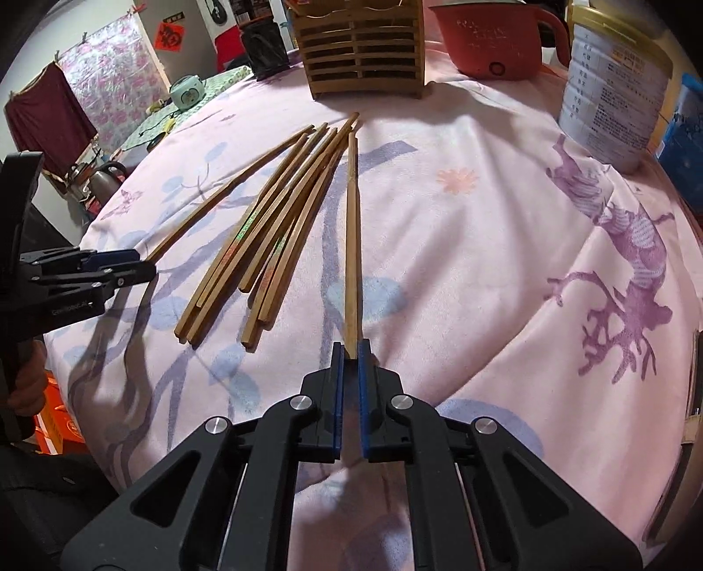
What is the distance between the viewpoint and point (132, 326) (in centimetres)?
15.9

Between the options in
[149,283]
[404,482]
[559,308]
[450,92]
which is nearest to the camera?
[404,482]

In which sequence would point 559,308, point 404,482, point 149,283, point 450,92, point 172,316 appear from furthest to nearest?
point 450,92, point 149,283, point 172,316, point 559,308, point 404,482

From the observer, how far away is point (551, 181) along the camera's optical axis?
169 millimetres

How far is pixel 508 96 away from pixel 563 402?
1.166 feet

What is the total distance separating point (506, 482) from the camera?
1.70 inches

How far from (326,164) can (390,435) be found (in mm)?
200

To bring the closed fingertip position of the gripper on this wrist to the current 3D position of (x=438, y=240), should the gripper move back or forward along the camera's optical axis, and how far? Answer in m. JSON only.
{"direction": "forward", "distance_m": 0.025}

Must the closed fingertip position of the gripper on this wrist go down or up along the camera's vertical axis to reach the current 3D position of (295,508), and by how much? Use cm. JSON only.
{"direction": "down", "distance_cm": 6.8}

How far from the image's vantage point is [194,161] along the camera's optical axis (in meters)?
0.27

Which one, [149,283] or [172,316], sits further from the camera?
[149,283]

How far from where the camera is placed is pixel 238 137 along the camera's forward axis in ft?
0.90

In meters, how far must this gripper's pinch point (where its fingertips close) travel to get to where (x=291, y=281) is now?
0.06

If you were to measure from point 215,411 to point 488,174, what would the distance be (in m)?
0.24

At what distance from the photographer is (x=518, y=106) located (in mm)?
235

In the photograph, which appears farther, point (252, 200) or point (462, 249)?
point (252, 200)

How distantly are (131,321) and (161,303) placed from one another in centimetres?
3.9

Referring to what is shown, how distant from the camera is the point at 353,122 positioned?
9.59 inches

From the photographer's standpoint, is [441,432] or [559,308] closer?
[441,432]

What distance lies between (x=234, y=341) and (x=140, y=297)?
0.370 feet

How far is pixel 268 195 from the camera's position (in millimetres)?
197

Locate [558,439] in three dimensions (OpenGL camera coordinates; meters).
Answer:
(0.101, -0.078, -0.086)

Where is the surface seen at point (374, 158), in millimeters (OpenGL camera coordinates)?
(18, 100, -206)

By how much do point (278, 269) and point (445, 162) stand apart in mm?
149

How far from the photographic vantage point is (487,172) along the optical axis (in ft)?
0.58

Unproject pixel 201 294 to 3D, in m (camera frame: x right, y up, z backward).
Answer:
(-0.100, -0.009, -0.159)

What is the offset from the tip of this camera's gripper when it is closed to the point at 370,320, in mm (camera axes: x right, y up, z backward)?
(8, 16, -7)
